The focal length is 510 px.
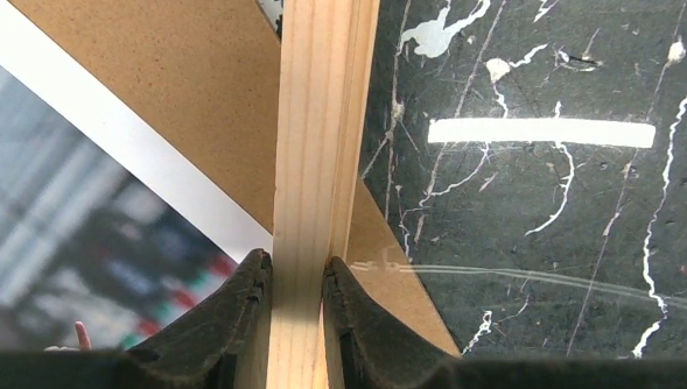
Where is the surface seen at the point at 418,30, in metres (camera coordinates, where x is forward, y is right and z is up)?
(0.125, 0.018, 0.040)

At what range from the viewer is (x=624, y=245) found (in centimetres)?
14.9

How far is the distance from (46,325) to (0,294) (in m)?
0.021

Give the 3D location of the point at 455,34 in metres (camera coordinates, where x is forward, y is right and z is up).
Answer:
(0.125, 0.027, 0.039)

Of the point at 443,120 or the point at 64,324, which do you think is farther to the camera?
the point at 64,324

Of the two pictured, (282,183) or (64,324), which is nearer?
(282,183)

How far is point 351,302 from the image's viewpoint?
0.345ft

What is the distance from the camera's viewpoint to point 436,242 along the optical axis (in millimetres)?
154

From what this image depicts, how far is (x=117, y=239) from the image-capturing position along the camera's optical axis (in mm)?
162

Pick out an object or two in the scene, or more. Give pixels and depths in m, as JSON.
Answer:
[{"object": "wooden bar", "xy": [321, 73], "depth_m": 0.113}]

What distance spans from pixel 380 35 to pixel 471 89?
1.06 inches

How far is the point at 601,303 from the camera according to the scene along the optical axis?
0.160 metres

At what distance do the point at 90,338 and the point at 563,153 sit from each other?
17.6 centimetres

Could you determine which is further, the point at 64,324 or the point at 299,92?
the point at 64,324

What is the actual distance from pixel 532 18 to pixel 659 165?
0.053 metres

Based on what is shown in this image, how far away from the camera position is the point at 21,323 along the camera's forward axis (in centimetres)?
18.5

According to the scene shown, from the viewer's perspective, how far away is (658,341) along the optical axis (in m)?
0.165

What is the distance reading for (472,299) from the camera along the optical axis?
0.536 feet
